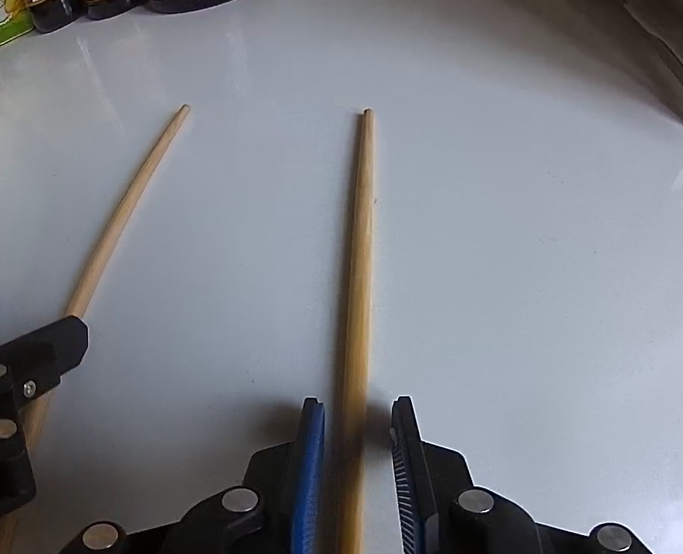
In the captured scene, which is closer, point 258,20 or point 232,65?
point 232,65

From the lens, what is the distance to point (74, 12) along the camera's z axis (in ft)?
1.03

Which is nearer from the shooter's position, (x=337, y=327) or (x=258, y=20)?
(x=337, y=327)

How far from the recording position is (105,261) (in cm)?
16.0

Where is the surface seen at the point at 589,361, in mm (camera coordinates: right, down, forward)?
(82, 27, 132)

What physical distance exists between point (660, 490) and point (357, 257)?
131mm

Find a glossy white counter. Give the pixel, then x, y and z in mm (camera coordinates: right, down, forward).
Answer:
[610,268], at (102, -5, 150)

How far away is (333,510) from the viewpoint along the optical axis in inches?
4.41

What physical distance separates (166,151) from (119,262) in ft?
0.20

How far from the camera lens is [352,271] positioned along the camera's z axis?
0.15 m

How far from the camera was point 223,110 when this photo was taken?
8.17 inches

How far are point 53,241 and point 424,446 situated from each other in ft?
0.57

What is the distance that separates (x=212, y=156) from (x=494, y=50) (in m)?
0.17

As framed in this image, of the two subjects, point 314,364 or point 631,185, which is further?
point 631,185

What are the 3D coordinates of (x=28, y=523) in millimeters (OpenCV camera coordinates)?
(-106, 79, 107)

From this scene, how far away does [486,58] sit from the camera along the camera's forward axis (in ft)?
0.75

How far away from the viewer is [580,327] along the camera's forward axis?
0.14 meters

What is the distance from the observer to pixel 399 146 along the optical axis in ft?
0.61
